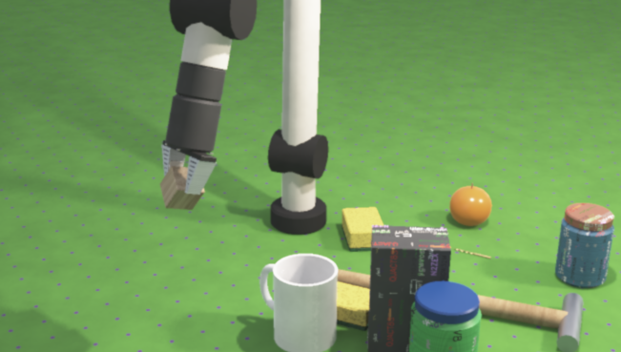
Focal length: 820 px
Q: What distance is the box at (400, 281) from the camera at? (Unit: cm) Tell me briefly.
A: I'd say 100 centimeters.
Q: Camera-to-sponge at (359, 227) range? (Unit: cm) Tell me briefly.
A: About 130 centimeters from the camera.
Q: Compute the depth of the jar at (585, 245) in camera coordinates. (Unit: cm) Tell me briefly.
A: Close to 117 centimeters.
